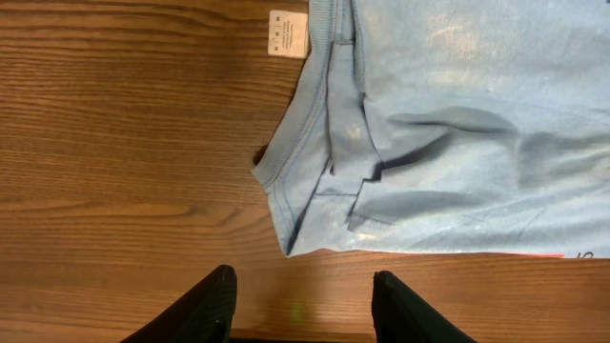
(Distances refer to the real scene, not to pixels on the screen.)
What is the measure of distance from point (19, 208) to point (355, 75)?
1.033 feet

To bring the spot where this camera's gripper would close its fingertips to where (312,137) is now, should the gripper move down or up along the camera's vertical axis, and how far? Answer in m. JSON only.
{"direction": "up", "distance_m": 0.060}

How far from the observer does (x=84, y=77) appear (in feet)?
0.695

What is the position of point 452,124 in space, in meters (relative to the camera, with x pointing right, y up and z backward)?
(0.106, 0.035, -0.225)

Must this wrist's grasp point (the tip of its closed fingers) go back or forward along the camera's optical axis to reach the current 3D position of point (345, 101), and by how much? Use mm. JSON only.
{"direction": "forward", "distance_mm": 121}

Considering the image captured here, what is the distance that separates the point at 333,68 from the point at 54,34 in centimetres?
18.1

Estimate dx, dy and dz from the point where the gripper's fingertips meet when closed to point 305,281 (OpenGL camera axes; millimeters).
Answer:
(0, -78, -222)

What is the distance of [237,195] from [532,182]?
24.1 cm

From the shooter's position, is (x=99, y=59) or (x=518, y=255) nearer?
(x=99, y=59)

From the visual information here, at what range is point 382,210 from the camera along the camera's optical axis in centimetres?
25.4

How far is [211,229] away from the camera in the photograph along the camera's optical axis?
28.3 centimetres

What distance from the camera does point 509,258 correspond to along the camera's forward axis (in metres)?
0.295

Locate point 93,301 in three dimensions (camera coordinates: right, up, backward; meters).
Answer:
(-0.240, -0.146, -0.346)

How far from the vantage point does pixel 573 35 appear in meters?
0.190

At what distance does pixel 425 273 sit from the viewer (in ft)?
1.008

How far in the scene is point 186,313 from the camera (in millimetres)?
63

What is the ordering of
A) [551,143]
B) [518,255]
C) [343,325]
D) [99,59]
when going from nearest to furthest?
[99,59] < [551,143] < [518,255] < [343,325]

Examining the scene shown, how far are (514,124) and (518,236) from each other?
11.6 centimetres

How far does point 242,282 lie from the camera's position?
321mm

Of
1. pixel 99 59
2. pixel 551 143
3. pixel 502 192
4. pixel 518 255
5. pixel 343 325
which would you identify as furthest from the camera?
pixel 343 325

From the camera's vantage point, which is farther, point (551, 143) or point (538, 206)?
point (538, 206)

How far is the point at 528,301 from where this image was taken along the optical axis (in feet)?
1.075

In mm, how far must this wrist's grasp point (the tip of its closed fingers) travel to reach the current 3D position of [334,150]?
151

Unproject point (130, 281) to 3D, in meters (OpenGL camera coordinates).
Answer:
(-0.187, -0.116, -0.325)

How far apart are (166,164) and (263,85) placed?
0.343ft

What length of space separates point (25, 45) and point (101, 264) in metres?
0.211

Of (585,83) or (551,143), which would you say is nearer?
(585,83)
